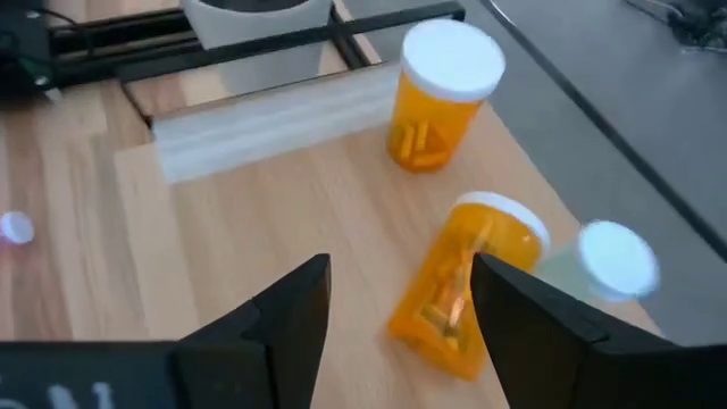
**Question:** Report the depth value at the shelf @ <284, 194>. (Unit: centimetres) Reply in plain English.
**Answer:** Estimated at 18.9 cm.

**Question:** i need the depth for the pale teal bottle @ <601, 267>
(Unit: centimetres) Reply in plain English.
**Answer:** About 12.0 cm from the camera.

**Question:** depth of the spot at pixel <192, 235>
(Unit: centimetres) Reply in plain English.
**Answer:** Maybe 17.4 cm.

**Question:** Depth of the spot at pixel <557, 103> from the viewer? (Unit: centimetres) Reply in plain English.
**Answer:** About 165.4 cm.

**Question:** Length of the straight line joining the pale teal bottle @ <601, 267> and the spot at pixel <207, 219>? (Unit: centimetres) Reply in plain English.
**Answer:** It's about 16.7 cm.

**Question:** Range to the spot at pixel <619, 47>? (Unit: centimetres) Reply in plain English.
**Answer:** It's about 192.0 cm away.

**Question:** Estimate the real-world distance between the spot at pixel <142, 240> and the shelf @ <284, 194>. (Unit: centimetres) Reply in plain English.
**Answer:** They're about 20.5 cm apart.

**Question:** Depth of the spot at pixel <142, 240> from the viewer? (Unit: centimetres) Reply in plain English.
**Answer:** It's about 31.8 cm away.

